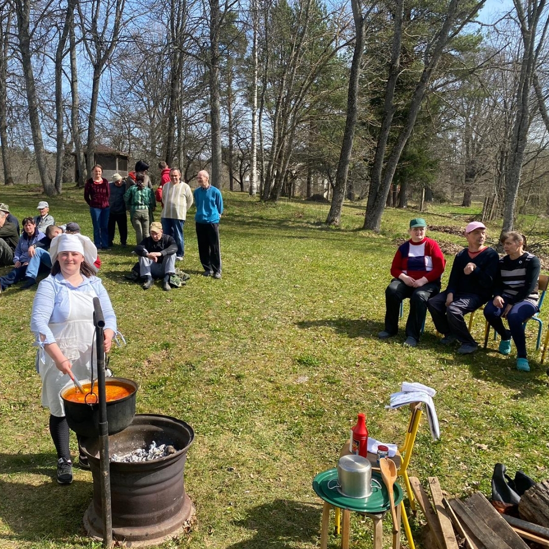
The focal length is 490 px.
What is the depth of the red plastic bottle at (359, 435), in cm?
307.0
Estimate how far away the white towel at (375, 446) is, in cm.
331.8
